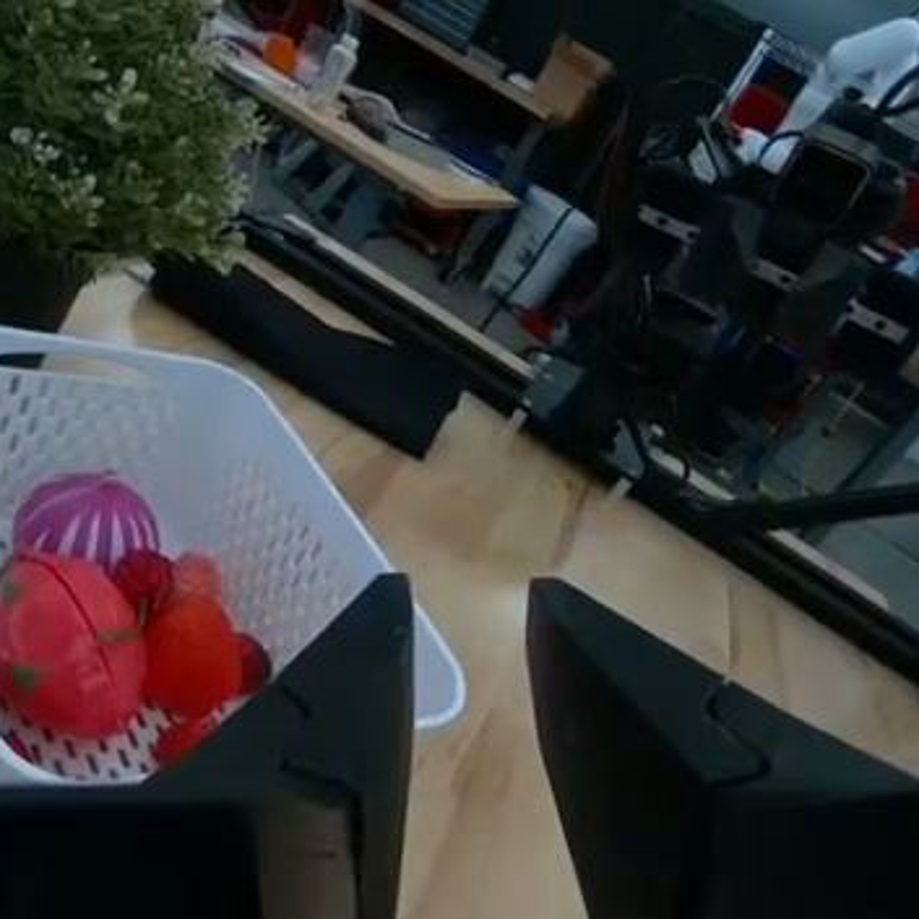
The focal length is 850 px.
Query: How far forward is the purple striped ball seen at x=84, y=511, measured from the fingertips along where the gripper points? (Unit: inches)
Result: 7.4 in more.
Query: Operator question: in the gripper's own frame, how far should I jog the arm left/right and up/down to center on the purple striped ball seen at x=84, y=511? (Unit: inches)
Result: The alignment correction needed for the purple striped ball seen at x=84, y=511 in the tool frame is 4.9 in to the left and 2.4 in down.
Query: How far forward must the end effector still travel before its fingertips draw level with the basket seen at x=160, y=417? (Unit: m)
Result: That'd be 0.249 m.
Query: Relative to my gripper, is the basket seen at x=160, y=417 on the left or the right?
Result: Left, judging by the image.
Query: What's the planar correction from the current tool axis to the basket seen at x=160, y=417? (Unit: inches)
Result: Aligning the claw with the basket seen at x=160, y=417 in the gripper frame takes 4.4 in to the left and 1.7 in down.
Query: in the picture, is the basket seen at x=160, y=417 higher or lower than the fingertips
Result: The basket seen at x=160, y=417 is higher in the picture.
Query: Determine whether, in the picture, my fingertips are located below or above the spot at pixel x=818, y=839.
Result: The fingertips appear above the spot at pixel x=818, y=839 in the picture.
